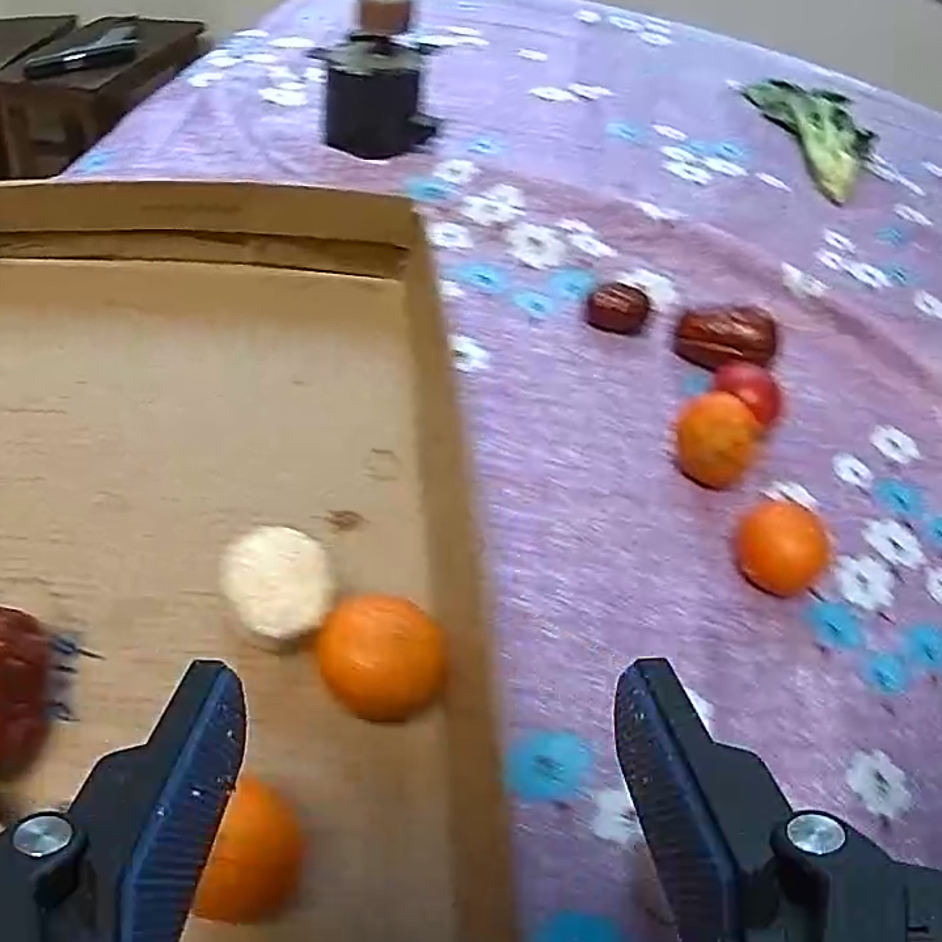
Grasp planning: width of the orange located at <376, 646> in centimetres? Leave out the unit. Answer: 3.3
Which is nearest the camera out of the orange located at <376, 646> and the green leafy vegetable located at <835, 143>? Answer: orange
From where this photo was taken, how far away is the cardboard tray located at <114, 374> in centimetres? Leave out the unit. Answer: 28.1
How far from the green leafy vegetable located at <835, 143> is the cardboard tray located at <114, 374> in centimetres? Leave out the unit. Answer: 48.7
